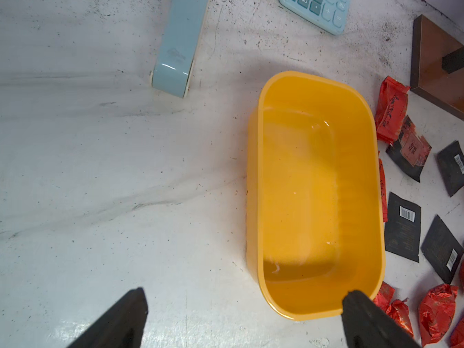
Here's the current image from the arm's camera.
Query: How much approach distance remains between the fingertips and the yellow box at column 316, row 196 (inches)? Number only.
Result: 8.3
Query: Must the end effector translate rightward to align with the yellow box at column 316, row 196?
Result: Yes
